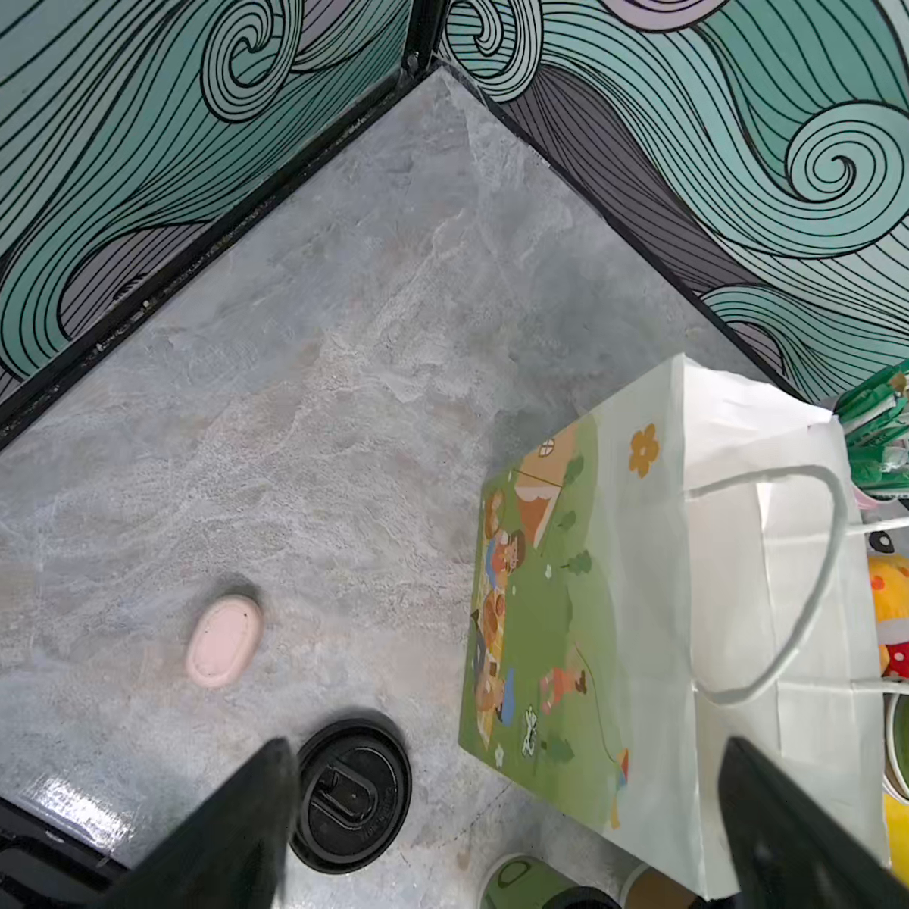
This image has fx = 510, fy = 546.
how much to nudge the hand left or right for the black lid seen at (354, 759)
Use cm.
=> In the left-right direction, the black lid seen at (354, 759) is displaced from the claw by 10.5 centimeters left.
Measured only along the gripper's pointing direction, how far away from the fingertips is the black lid seen at (354, 759)? Use cm.
=> The gripper's remaining advance to be level with the black lid seen at (354, 759) is 17.7 centimeters.
